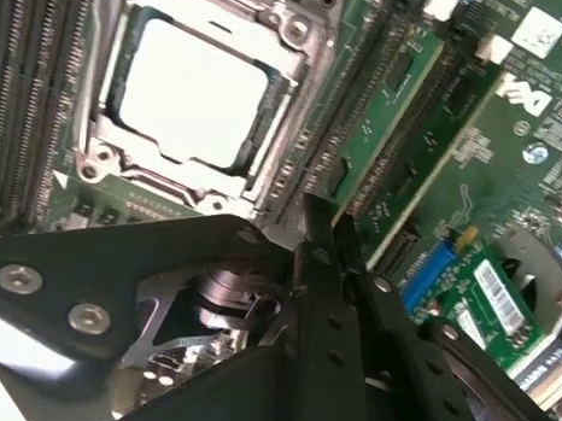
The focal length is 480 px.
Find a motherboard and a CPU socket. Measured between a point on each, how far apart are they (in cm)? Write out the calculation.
Motherboard: pixel (450, 120), depth: about 14.9 cm
CPU socket: pixel (220, 63), depth: about 15.7 cm
Difference in the image plane: about 7.6 cm
Depth difference = 15.7 - 14.9 = 0.8 cm
Straight-line distance = sqrt(difference in the image plane^2 + depth difference^2) = sqrt(7.6^2 + 0.8^2) = 7.6 cm
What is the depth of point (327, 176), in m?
0.179
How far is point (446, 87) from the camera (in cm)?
16.0
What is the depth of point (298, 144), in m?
0.177
